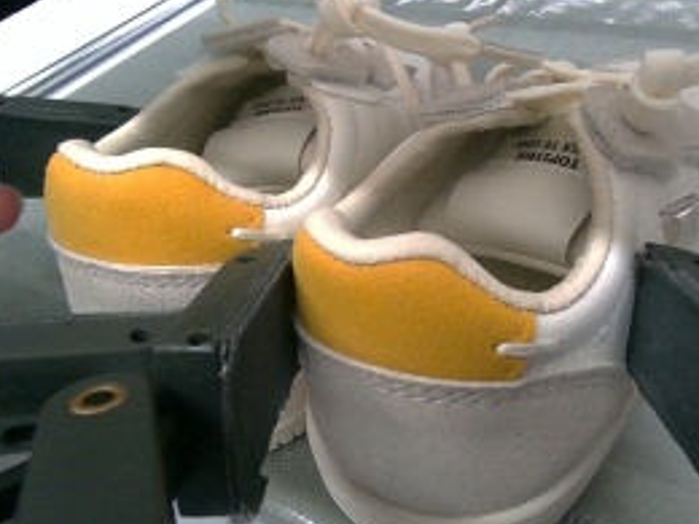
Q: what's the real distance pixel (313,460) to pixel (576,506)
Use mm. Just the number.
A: 58
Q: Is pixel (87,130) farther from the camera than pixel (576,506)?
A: Yes
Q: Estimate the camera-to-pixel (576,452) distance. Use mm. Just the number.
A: 88
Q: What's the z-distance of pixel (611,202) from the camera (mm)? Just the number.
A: 84
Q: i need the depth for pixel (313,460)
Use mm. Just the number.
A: 135
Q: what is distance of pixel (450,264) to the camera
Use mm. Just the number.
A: 72
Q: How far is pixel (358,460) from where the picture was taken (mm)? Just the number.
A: 92
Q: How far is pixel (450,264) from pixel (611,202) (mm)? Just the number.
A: 31
